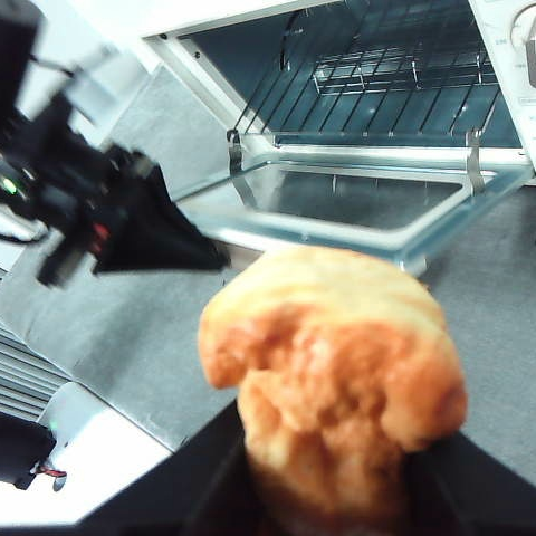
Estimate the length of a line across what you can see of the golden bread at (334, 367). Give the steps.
True span ≈ 5.3 cm
Opposite edges: (279, 249), (401, 508)
Apparent span = √((401 − 279)² + (508 − 249)²) = 286 px
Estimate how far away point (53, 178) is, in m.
0.311
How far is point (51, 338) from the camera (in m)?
0.637
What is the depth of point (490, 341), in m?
0.342
